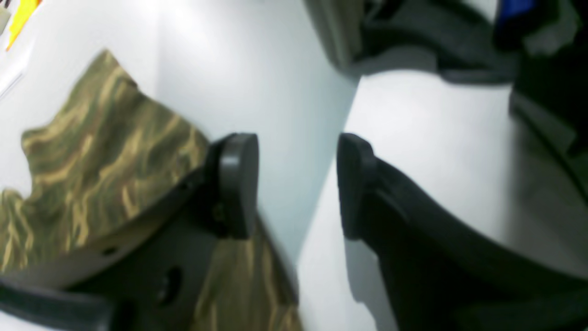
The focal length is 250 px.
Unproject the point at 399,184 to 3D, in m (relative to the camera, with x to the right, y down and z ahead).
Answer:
(0.033, 0.006, 0.078)

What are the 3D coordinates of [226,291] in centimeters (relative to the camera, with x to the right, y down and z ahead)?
(-4.7, 8.6, 17.3)

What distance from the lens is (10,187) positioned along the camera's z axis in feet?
1.04

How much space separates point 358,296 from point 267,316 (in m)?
0.06

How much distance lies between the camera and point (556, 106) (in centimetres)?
12.7

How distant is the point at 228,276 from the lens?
6.89 inches

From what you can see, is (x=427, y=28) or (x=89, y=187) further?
(x=89, y=187)

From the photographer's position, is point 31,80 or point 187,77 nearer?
point 187,77

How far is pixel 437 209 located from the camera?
6.7 centimetres

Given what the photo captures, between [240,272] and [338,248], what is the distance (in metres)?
0.07

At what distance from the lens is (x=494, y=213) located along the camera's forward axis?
0.13 m

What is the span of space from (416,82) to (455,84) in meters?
0.02

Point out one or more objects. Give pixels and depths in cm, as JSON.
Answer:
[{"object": "sleeve", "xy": [91, 147], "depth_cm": 26.5}]

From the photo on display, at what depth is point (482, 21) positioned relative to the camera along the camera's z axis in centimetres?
14.4

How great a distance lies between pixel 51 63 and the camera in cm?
37.6

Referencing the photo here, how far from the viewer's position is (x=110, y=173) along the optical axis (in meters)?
0.24

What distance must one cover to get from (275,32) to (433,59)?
0.13 metres

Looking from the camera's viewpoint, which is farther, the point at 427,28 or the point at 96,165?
the point at 96,165
